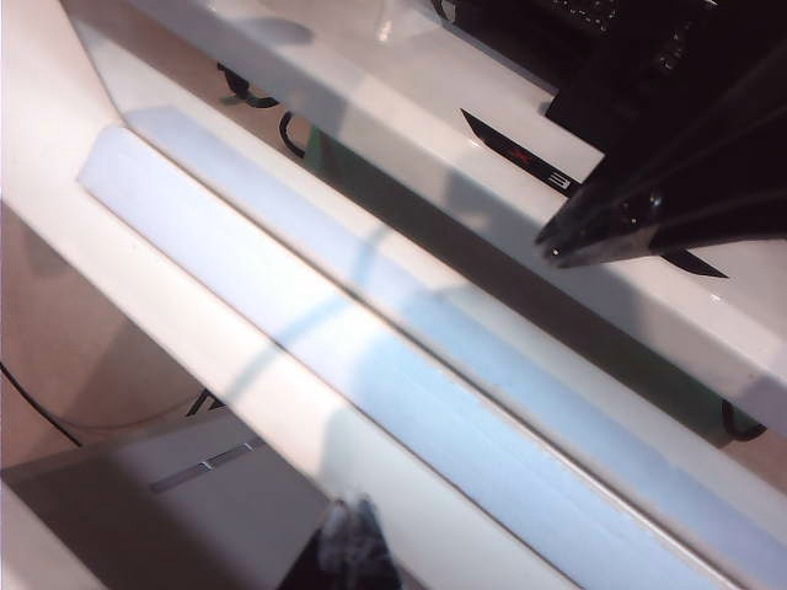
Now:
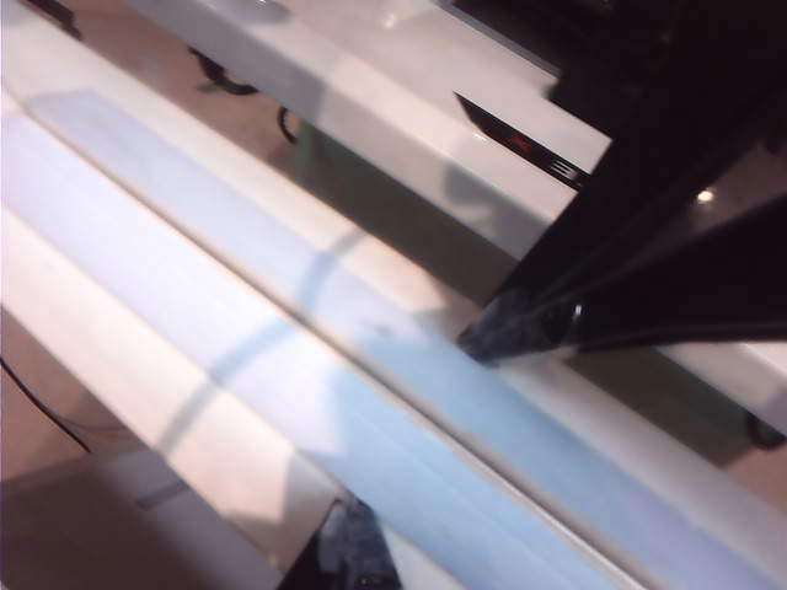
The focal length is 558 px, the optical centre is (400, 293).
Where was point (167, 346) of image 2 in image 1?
[237, 319]
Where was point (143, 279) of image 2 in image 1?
[215, 264]
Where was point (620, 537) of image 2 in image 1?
[610, 472]
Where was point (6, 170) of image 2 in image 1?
[93, 170]
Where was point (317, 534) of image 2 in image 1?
on the gripper
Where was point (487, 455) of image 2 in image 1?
[504, 407]
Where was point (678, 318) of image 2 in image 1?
moved
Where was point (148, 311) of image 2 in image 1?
[220, 290]
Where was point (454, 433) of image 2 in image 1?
[477, 390]
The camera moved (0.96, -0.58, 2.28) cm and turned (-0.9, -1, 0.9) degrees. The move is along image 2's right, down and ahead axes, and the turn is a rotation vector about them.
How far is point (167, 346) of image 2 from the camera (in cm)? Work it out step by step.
Same point in image 1: (237, 319)
Lens distortion: small
With the camera's turn undone = (237, 319) rotated by (0.9, 1, -0.9) degrees = (248, 313)
Parallax in x = 248 - 167 = 81 px
Pixels from centre = 248 - 400 = -152 px
Depth = (focal length · move right - pixels from centre · move ahead) / parallax = (558 · 0.96 - (-152) · 2.28) / 81 = (535.68 - (-346.56)) / 81 = 882.24 / 81 = 10.9 cm
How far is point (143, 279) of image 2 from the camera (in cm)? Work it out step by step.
Same point in image 1: (215, 264)
Lens distortion: small
With the camera's turn undone = (215, 264) rotated by (0.9, 1, -0.9) degrees = (225, 258)
Parallax in x = 225 - 143 = 82 px
Pixels from centre = 225 - 400 = -175 px
Depth = (focal length · move right - pixels from centre · move ahead) / parallax = (558 · 0.96 - (-175) · 2.28) / 82 = (535.68 - (-399)) / 82 = 934.68 / 82 = 11.4 cm
